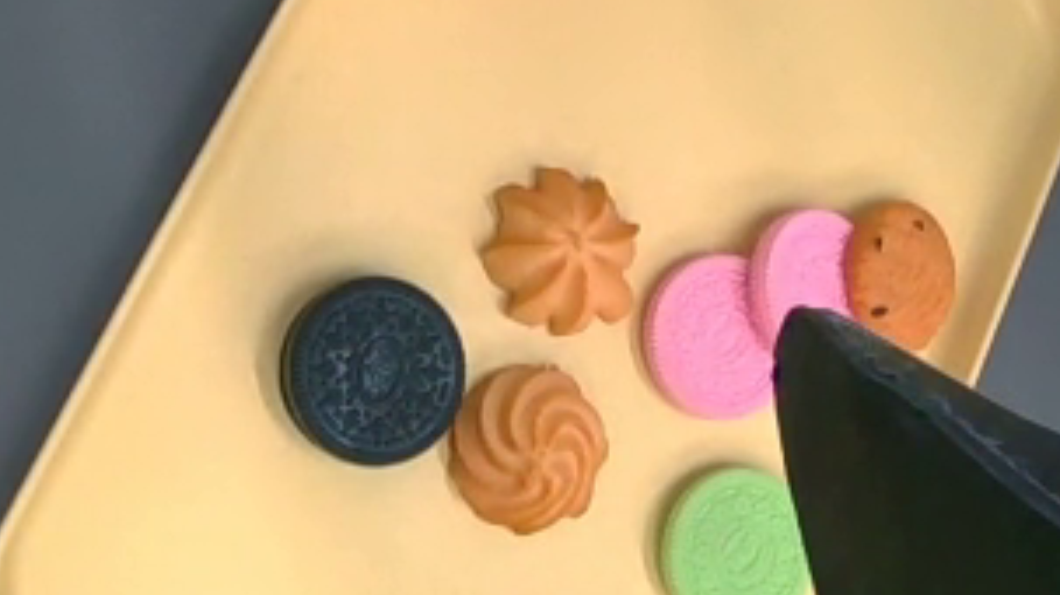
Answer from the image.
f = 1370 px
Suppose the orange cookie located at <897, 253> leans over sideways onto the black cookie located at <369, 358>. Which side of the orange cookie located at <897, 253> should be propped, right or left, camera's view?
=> Left.
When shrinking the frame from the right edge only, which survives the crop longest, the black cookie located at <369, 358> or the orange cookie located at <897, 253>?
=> The black cookie.
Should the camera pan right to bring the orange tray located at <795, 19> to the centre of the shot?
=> Yes.
